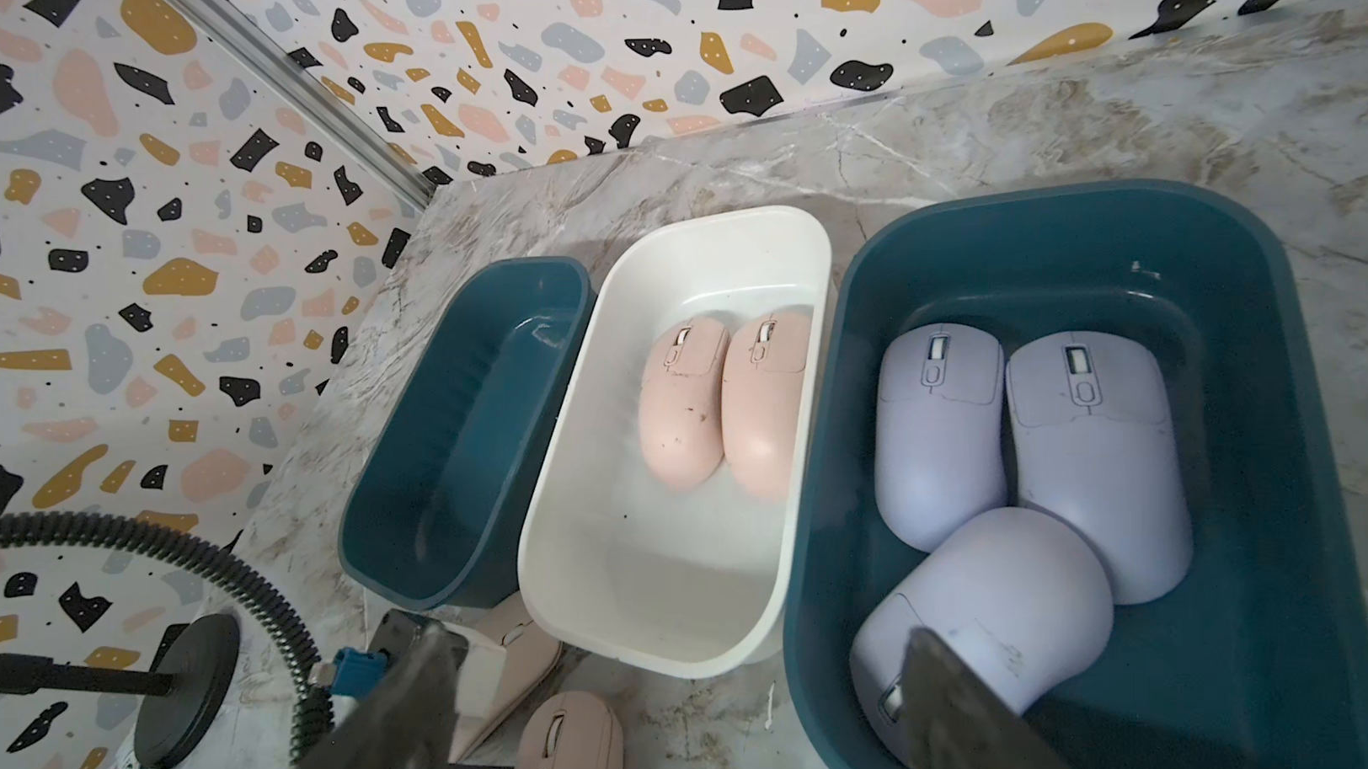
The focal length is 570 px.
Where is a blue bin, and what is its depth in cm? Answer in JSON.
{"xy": [435, 509], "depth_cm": 46.1}
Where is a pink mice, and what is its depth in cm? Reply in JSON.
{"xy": [683, 453], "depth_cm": 34.3}
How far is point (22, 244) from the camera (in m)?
0.527
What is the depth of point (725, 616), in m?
0.302
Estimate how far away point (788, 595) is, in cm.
23.1
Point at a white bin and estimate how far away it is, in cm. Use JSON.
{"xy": [654, 572], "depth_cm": 34.2}
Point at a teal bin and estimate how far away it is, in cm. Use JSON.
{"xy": [1222, 727], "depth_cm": 19.8}
